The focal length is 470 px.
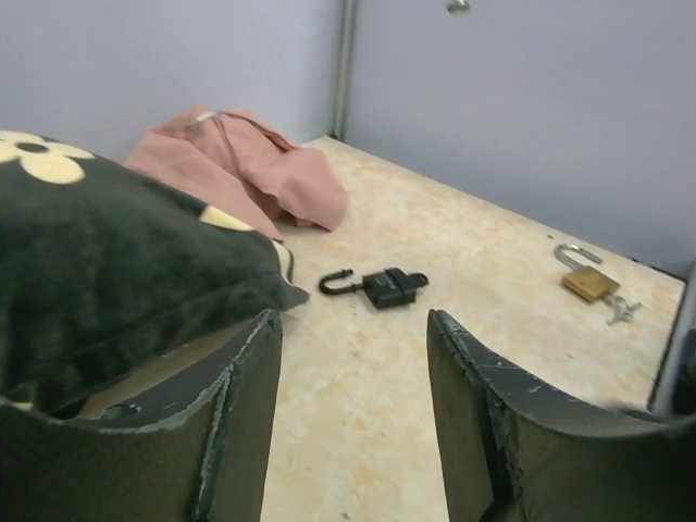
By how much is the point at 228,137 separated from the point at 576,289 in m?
0.51

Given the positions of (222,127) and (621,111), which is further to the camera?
(621,111)

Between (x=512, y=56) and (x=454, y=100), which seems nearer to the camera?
(x=512, y=56)

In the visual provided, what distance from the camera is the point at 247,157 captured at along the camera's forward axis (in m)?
0.64

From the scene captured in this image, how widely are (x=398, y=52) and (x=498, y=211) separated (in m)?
0.37

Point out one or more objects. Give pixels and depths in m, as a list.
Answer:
- black padlock [386, 285]: 0.561 m

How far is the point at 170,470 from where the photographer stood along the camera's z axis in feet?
0.20

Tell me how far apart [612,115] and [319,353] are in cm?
58.8

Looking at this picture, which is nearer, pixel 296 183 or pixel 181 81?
pixel 296 183

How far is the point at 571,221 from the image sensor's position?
0.82m

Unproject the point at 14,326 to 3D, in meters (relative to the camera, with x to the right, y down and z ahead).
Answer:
(-0.212, 0.042, 0.298)

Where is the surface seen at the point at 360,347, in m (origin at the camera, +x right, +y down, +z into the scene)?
(0.014, 0.094, 0.510)

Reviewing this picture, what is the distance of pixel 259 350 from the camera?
0.11 meters

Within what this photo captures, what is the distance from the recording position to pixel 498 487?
7.7cm

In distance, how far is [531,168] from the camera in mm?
830

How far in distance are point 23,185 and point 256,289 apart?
19.2cm

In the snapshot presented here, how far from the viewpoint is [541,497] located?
0.199ft

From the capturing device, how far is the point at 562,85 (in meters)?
0.74
